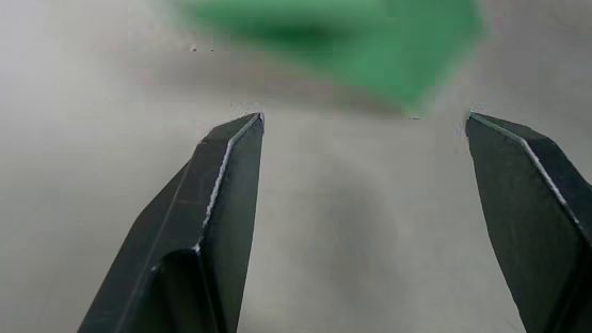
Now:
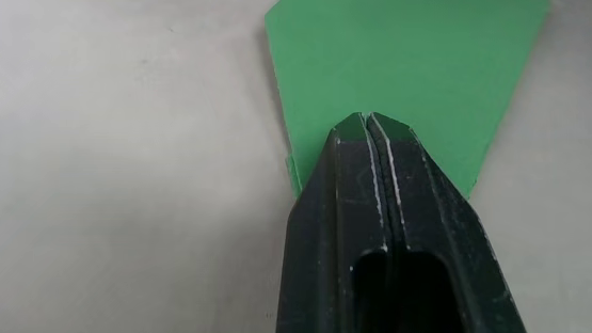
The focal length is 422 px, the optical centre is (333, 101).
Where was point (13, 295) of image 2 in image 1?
[141, 169]
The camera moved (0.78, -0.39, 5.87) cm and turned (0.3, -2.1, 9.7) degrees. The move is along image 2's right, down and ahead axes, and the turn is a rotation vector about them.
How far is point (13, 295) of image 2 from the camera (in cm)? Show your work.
In image 1: (141, 169)
Lens distortion: small
Without the rotation = (141, 169) rotated by (-0.3, 2.1, -9.7) degrees = (173, 200)
Shift in x = 173 - 13 = 160 px
Pixels from centre = 173 - 333 = -160 px
Depth = (focal length · move right - pixels from centre · move ahead) / shift = (422 · 0.78 - (-160) · 5.87) / 160 = (329.16 - (-939.2)) / 160 = 1268.36 / 160 = 7.9 cm
